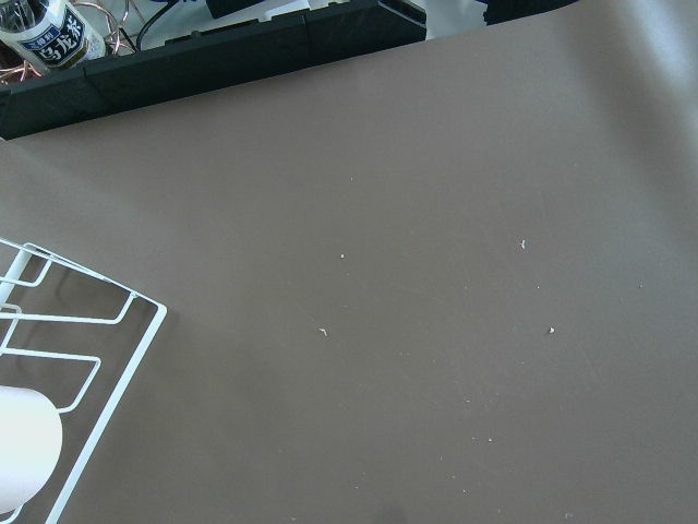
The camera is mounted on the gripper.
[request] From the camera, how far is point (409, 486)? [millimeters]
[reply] About 373 millimeters.
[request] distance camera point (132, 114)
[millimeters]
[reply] About 452 millimeters.
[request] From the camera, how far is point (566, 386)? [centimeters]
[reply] About 38.5 centimeters.
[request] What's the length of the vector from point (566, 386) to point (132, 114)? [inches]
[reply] About 16.9 inches.
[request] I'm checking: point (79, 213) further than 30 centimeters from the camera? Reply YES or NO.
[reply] YES.
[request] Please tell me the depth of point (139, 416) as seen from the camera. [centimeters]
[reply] About 39.1 centimeters.
